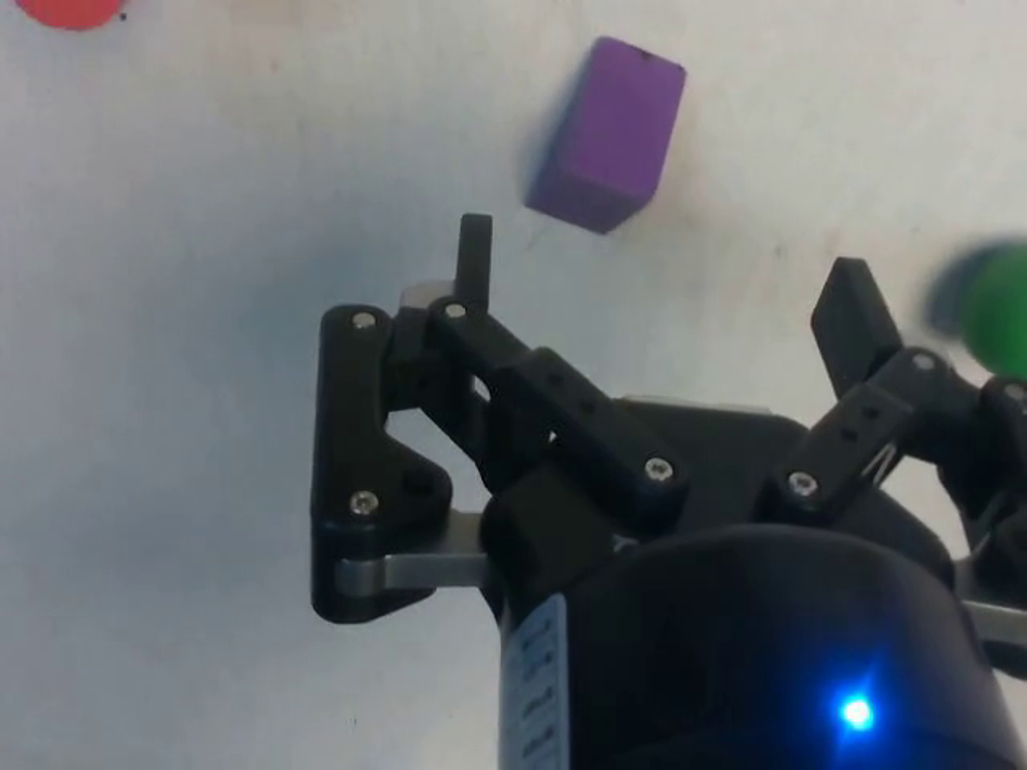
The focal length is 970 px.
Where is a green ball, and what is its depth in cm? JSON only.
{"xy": [997, 295], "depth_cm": 31.0}
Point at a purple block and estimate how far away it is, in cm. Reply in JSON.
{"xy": [600, 172], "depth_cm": 27.9}
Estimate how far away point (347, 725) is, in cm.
49.8
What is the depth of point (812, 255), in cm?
32.8
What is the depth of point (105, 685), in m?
0.479
